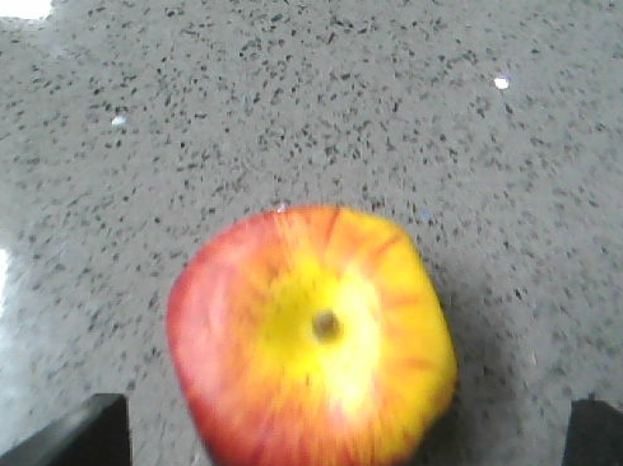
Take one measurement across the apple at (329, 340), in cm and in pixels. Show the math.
Actual span ≈ 6.1 cm
Edges: (181, 387), (440, 305)
Apparent span = √((440 − 181)² + (387 − 305)²) = 272 px
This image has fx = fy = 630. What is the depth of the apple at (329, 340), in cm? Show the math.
Depth = focal length × actual span ÷ apparent span = 630 × 6.1 ÷ 272 = 14.1 cm
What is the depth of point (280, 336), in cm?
13.9
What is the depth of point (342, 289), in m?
0.142
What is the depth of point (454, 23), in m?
0.239
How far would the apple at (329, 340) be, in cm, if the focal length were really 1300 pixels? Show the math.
Depth = focal length × actual span ÷ apparent span = 1300 × 6.1 ÷ 272 = 29.2 cm
